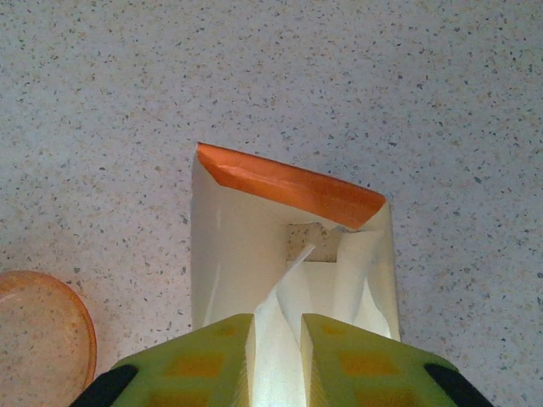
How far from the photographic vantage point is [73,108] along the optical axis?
240mm

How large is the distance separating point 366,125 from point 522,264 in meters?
0.128

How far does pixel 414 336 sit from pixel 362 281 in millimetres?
45

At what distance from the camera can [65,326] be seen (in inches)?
8.19

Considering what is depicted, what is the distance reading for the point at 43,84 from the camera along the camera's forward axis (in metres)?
0.246

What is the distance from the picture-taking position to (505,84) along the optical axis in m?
0.222

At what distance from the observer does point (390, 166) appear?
21.6cm

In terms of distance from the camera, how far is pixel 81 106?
0.787 ft

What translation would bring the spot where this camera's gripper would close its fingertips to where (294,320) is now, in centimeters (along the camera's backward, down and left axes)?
(-10.0, 3.1, -1.1)

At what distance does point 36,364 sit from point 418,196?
0.263 m

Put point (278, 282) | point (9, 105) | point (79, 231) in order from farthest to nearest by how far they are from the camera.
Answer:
1. point (9, 105)
2. point (79, 231)
3. point (278, 282)

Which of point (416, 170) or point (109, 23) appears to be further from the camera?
point (109, 23)

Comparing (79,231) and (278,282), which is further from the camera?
(79,231)

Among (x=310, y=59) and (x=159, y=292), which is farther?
(x=310, y=59)

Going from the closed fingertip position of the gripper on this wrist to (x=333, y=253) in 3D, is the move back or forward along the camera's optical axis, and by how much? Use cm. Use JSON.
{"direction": "forward", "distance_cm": 11.3}

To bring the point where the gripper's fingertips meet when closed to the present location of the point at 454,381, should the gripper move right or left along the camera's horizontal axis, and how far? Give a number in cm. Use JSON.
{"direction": "right", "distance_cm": 3.0}

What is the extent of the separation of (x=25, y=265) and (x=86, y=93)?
0.419ft

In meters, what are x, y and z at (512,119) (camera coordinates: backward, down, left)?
(-0.217, -0.058, -0.158)

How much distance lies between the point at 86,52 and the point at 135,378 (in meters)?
0.267

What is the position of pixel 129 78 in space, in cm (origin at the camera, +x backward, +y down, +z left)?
(-24.2, -9.4, 10.5)

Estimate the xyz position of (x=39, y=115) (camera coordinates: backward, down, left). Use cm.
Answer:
(-24.1, -6.7, 17.1)

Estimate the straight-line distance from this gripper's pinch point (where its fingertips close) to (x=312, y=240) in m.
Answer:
0.118

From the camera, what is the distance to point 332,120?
22.5cm

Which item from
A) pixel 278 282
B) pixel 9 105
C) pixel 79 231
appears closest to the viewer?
pixel 278 282

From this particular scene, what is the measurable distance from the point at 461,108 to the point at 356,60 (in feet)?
0.256

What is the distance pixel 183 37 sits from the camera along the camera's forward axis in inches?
9.66

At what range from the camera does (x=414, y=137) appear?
0.219 m
